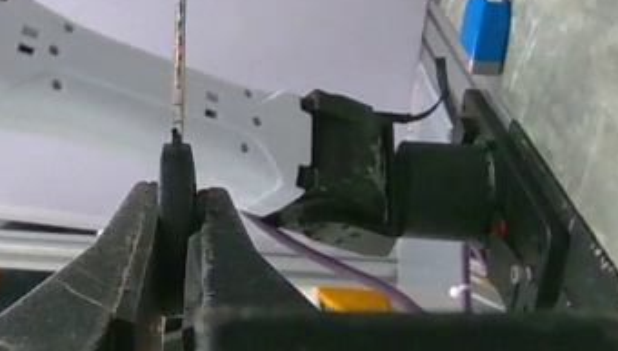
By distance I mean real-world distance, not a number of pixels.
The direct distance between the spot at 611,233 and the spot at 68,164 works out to 641 mm.
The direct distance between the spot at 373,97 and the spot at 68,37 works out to 471 mm.
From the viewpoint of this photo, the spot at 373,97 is 812 mm away.
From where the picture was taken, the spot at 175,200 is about 126 mm away.
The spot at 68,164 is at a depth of 873 mm.
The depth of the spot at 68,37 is 379 mm.
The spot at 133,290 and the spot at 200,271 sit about 10 mm from each other.
